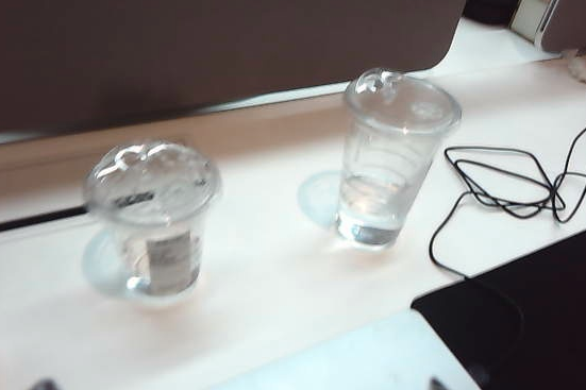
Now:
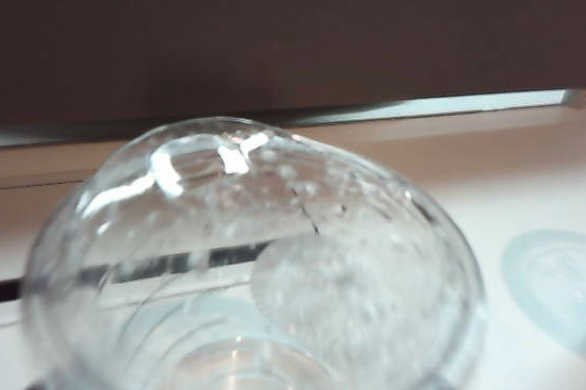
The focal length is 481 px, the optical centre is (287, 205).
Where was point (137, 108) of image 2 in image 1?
[94, 113]
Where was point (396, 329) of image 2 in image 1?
[235, 222]
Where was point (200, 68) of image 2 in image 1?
[130, 87]
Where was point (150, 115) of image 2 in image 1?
[102, 116]
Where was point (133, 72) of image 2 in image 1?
[90, 93]
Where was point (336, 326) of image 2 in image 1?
[206, 223]
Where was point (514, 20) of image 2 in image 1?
[324, 43]
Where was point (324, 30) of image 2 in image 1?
[204, 59]
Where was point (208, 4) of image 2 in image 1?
[131, 52]
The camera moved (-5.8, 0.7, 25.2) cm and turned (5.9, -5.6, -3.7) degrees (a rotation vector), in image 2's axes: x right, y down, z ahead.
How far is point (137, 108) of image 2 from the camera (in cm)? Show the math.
Same point in image 1: (94, 113)
Lens distortion: small
Corrected for the turn = (94, 113) rotated by (-5.9, 5.6, 3.7) degrees = (154, 156)
Parallax in y = 156 - 108 = 48 px
Pixels from centre = 156 - 205 = -49 px
Depth = (focal length * move down - pixels from centre * move ahead) / parallax = (481 * 0.7 - (-49) * 25.2) / 48 = (336.7 - (-1234.8)) / 48 = 1571.5 / 48 = 32.7 cm
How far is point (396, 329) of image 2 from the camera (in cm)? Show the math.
Same point in image 1: (235, 222)
Lens distortion: small
Corrected for the turn = (235, 222) rotated by (-5.9, 5.6, 3.7) degrees = (279, 270)
Parallax in x = 279 - 396 = -117 px
Pixels from centre = 279 - 287 = -8 px
Depth = (focal length * move right - pixels from centre * move ahead) / parallax = (481 * (-5.8) - (-8) * 25.2) / (-117) = (-2789.8 - (-201.6)) / (-117) = -2588.2 / (-117) = 22.1 cm
